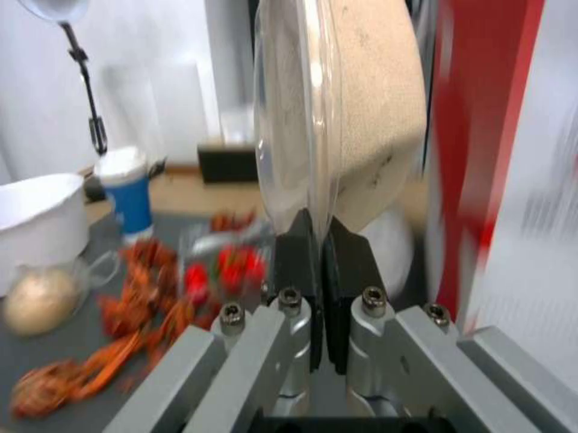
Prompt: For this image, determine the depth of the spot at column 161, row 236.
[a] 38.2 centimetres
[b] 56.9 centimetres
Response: [b] 56.9 centimetres

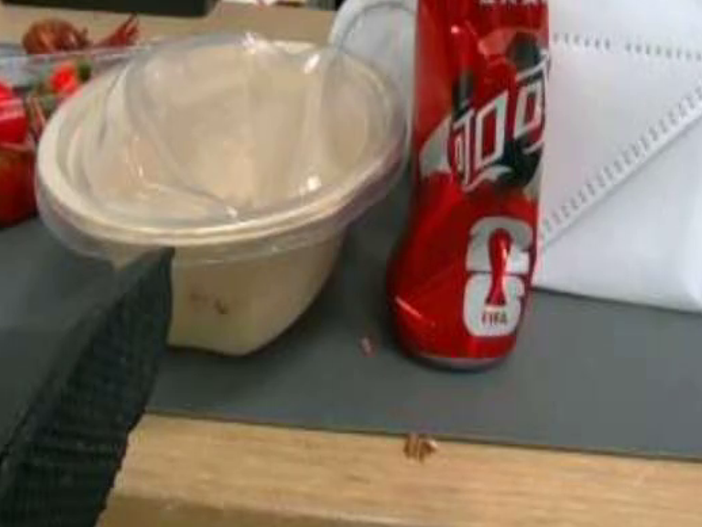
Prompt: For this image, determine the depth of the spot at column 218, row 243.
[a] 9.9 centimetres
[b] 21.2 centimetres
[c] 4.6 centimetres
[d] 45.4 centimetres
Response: [b] 21.2 centimetres

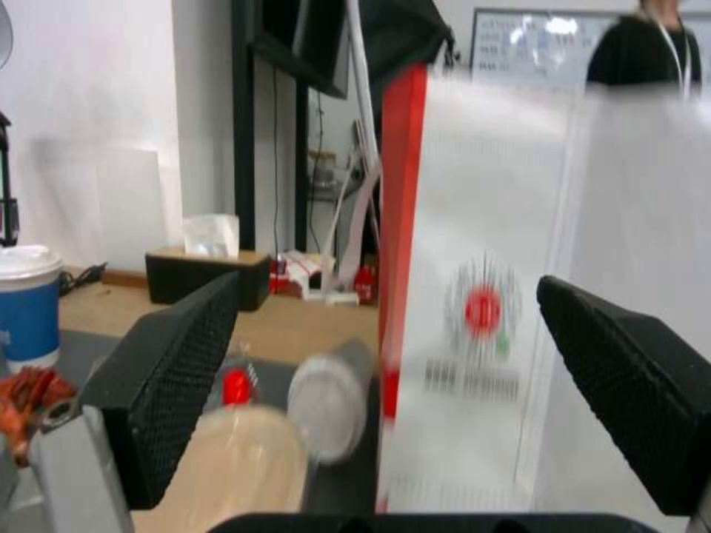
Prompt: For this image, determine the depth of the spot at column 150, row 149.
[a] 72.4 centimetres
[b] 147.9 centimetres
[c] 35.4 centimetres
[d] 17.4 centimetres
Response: [a] 72.4 centimetres

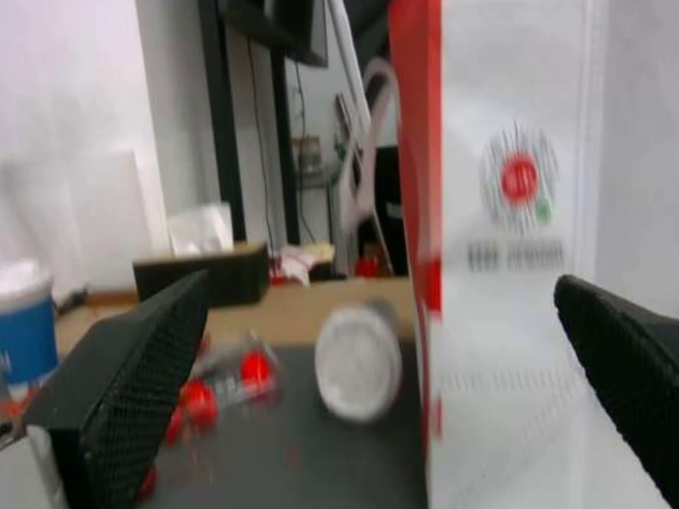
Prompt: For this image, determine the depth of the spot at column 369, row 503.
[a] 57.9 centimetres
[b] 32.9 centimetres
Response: [b] 32.9 centimetres

